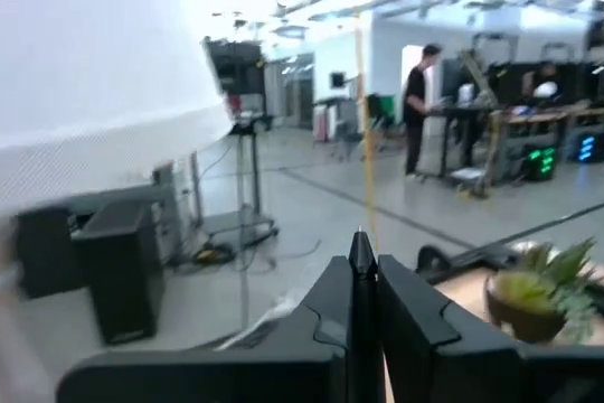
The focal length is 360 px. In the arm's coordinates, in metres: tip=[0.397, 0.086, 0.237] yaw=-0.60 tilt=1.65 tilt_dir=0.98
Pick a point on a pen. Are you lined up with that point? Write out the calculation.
Pen: pixel (362, 249)
Where the gripper would land if lowered vertically: (358, 268)
Error right in the image ≈ 0.000 m
Error up in the image ≈ -0.002 m
Image right, in the arm's axes = (cos(yaw), sin(yaw)) = (cos(-0.60), sin(-0.60)) = (0.825, -0.565)
Image up, in the arm's axes = (-sin(yaw), cos(yaw)) = (0.565, 0.825)
Move = error right * image right + error up * image up = 0.000 * (0.825, -0.565) + (-0.002) * (0.565, 0.825) = (-0.001, -0.002) m
Goal = tip + move = (0.397, 0.086) + (-0.001, -0.002) = (0.396, 0.084) m
Length of the move = sqrt((-0.001)^2 + (-0.002)^2) = 0.002 m
Lined up (within 0.02 m)? 0.002 < 0.02, so yes
